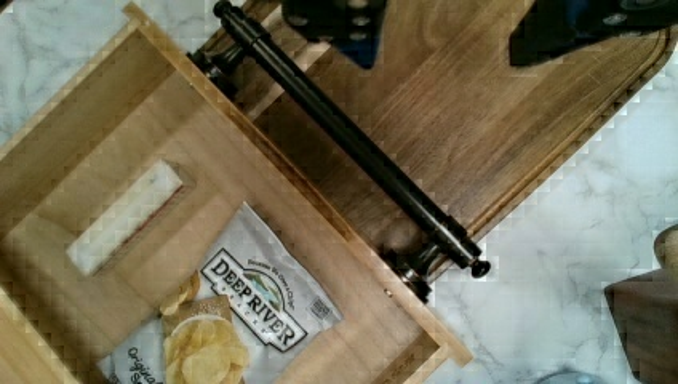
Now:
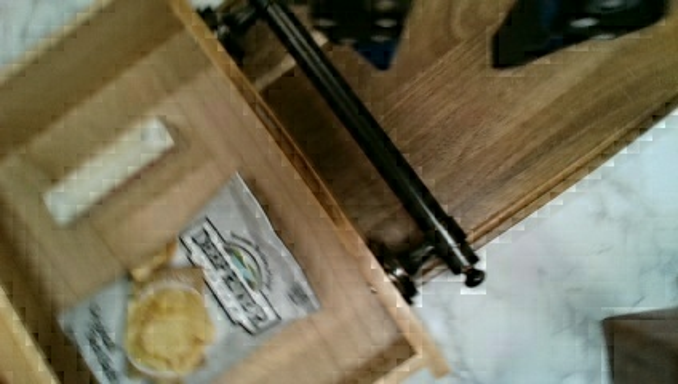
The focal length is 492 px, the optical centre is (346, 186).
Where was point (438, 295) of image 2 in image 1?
[450, 288]
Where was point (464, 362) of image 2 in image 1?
[483, 347]
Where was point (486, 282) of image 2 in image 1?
[492, 271]
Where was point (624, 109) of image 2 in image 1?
[594, 91]
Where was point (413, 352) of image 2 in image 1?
[436, 346]
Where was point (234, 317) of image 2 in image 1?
[263, 338]
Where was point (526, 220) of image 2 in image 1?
[519, 207]
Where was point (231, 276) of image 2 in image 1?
[254, 300]
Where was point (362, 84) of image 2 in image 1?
[349, 101]
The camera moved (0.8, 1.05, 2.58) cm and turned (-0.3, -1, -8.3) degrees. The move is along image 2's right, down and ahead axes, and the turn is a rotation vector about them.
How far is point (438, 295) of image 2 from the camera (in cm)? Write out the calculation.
Same point in image 1: (450, 288)
Lens distortion: small
With the camera's turn undone = (450, 288) rotated by (0.3, 1, 8.3) degrees = (443, 300)
Shift in x = 443 − 438 = 5 px, too small to triangulate
Estimated depth ≈ 41.2 cm
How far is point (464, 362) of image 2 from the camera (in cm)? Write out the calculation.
Same point in image 1: (483, 347)
Lens distortion: small
With the camera's turn undone = (483, 347) rotated by (0.3, 1, 8.3) degrees = (467, 364)
Shift in x = 467 − 464 = 3 px, too small to triangulate
Estimated depth ≈ 40.4 cm
